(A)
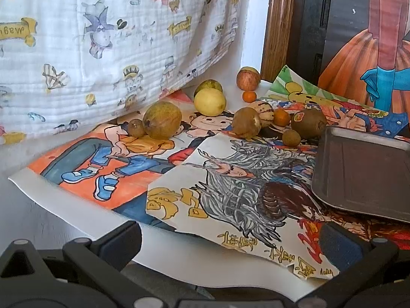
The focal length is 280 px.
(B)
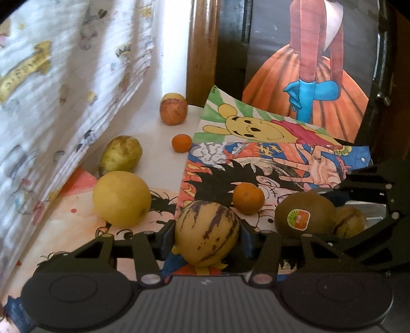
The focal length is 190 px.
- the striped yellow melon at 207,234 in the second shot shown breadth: 0.04 m
